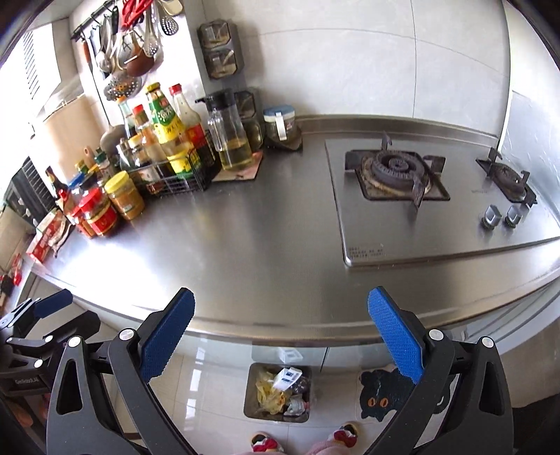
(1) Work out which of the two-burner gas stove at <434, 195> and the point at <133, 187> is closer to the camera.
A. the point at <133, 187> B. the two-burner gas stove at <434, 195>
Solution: B.
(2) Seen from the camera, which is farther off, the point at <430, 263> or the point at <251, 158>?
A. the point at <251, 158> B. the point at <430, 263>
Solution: A.
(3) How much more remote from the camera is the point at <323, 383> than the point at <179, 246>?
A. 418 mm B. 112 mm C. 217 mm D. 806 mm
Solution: A.
